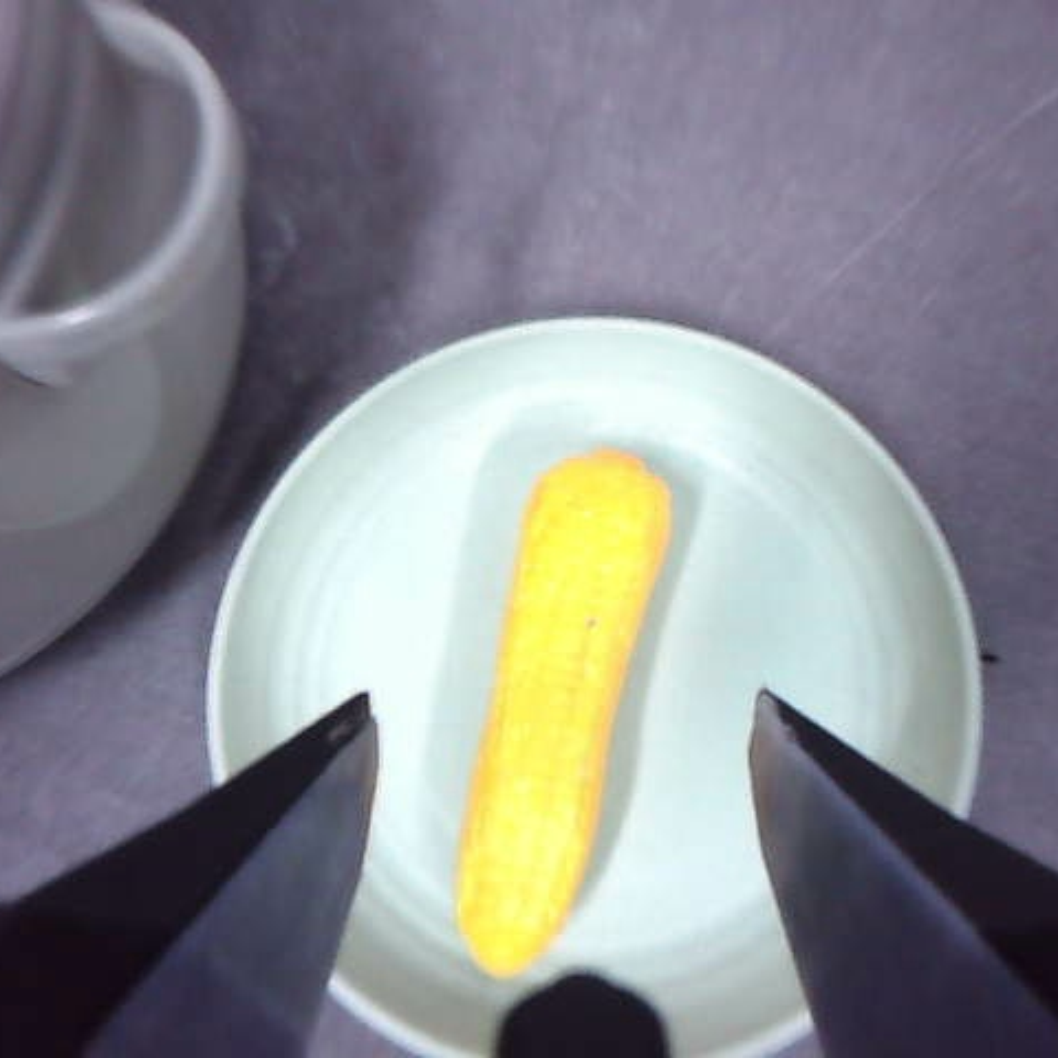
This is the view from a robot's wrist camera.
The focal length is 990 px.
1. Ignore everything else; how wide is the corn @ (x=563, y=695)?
About 3.0 cm.
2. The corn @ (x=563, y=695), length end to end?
13.1 cm end to end.
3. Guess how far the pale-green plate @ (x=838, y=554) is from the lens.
Estimated at 27.9 cm.
